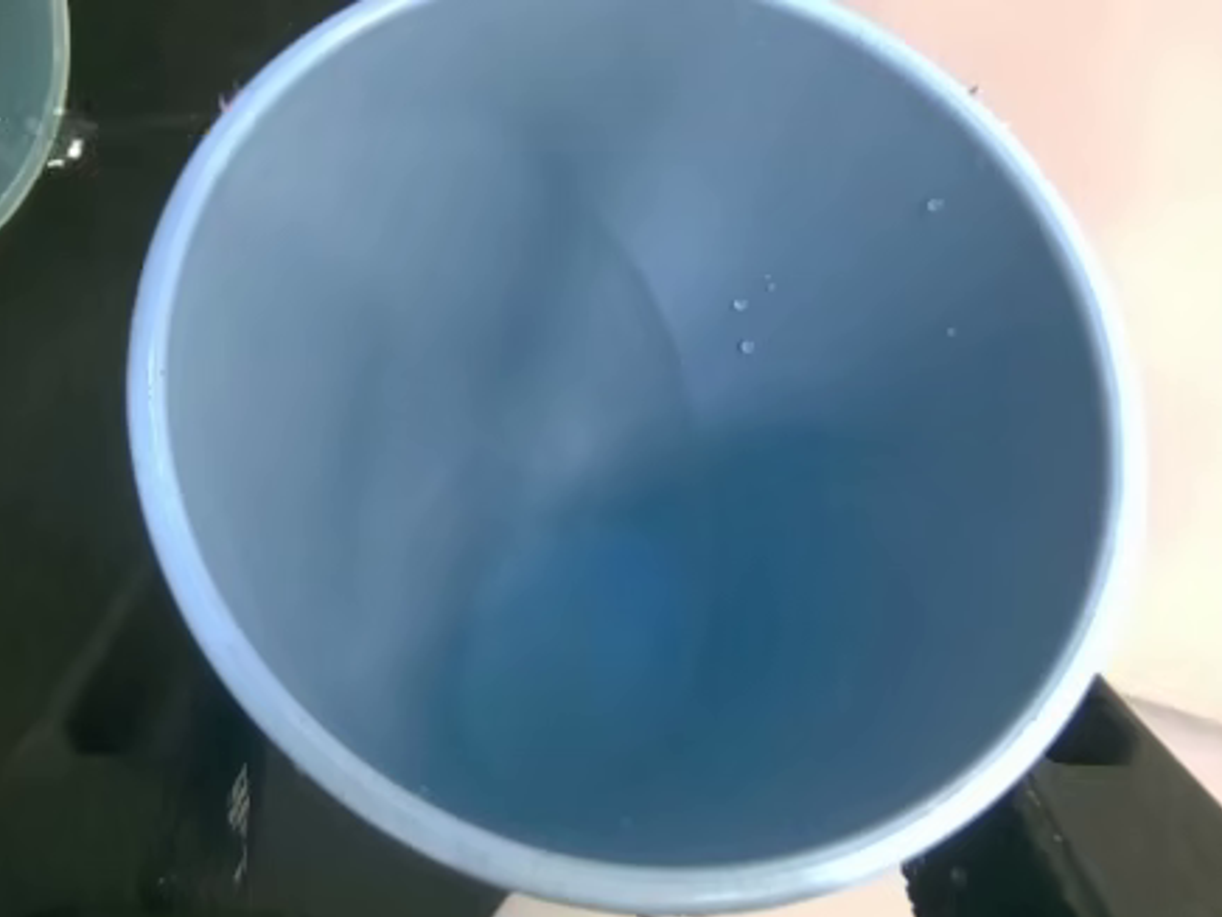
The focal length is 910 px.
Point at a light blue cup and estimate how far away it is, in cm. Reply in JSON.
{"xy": [629, 214], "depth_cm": 11.1}
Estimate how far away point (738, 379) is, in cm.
12.0
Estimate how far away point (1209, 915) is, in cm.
6.5
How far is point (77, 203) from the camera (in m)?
0.223
